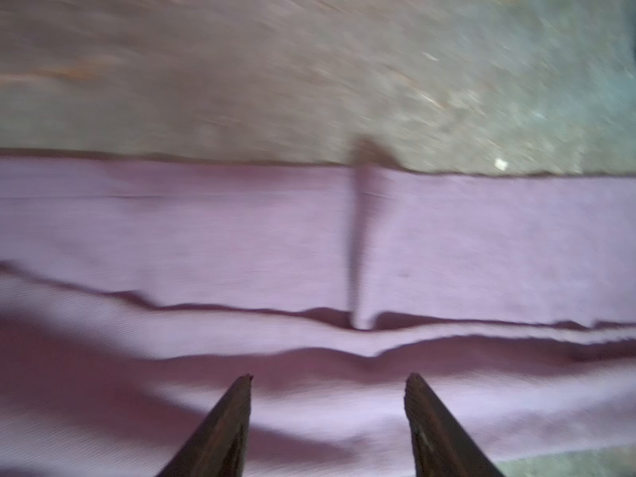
Distance of the spot at (507,346) from the lens?
A) 232 mm
B) 348 mm
C) 523 mm
A) 232 mm

Measure how far the spot at (86,24) and the spot at (507,346) are from each other.
A) 371 mm
B) 572 mm
A) 371 mm

Which is at a greater distance from the camera, the spot at (12,144) or the spot at (473,39)?
A) the spot at (12,144)
B) the spot at (473,39)
B) the spot at (473,39)

For the log: distance between the spot at (12,144) and the spot at (67,251)?
A) 127 mm
B) 62 mm
C) 30 mm
D) 260 mm
B) 62 mm

